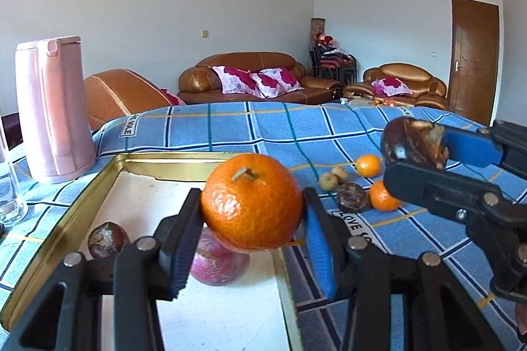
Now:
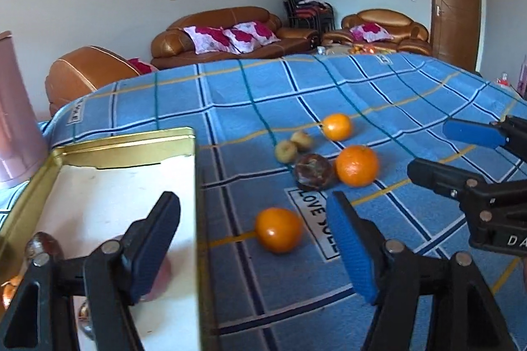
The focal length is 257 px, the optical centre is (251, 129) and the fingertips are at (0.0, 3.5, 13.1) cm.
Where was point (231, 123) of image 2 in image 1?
[278, 155]
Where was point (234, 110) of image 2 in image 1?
[280, 146]
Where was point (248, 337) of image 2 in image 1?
[310, 315]
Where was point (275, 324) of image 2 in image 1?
[329, 306]
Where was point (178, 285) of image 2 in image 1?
[246, 275]
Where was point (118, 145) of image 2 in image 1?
[179, 161]
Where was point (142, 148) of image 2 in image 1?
[202, 167]
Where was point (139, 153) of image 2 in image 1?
[198, 171]
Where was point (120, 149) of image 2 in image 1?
[180, 164]
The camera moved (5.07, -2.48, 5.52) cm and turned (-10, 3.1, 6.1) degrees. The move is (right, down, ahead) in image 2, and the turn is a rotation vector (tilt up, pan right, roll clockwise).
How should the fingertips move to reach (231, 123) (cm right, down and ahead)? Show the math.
In image 1: (278, 155)
Lens distortion: small
Corrected for the turn = (278, 155) rotated by (10, -3.1, -6.1) degrees = (264, 108)
Shift in x = 264 − 231 = 33 px
Pixels from centre = 264 − 251 = 13 px
Depth = (focal length × move right − pixels from centre × move ahead) ÷ shift = (257 × 5.07 − 13 × 5.52) ÷ 33 = (1302.99 − 71.76) ÷ 33 = 1231.23 ÷ 33 = 37.3 cm
Right of the camera ≈ -3.0 cm
Down from the camera ≈ -1.0 cm
From the fingertips = (right, down, depth) − fingertips = (-3.0, -1.0, 37.3) − (0.0, 3.5, 13.1) = (-3.0, -4.5, 24.2) cm
If I closed now, would that point be between the fingertips? no
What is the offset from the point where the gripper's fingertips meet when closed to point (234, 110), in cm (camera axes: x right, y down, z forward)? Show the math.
In image 1: (280, 146)
Lens distortion: small
Corrected for the turn = (280, 146) rotated by (10, -3.1, -6.1) degrees = (265, 99)
Shift in x = 265 − 234 = 31 px
Pixels from centre = 265 − 251 = 14 px
Depth = (focal length × move right − pixels from centre × move ahead) ÷ shift = (257 × 5.07 − 14 × 5.52) ÷ 31 = (1302.99 − 77.28) ÷ 31 = 1225.71 ÷ 31 = 39.5 cm
Right of the camera = (x − centre x) × depth ÷ focal length = (234 − 251) × 39.5 ÷ 257 = -2.6 cm
Down from the camera = (y − centre y) × depth ÷ focal length = (110 − 129) × 39.5 ÷ 257 = -2.9 cm
From the fingertips = (right, down, depth) − fingertips = (-2.6, -2.9, 39.5) − (0.0, 3.5, 13.1) = (-2.6, -6.4, 26.4) cm
If I closed now, would that point be between the fingertips? no
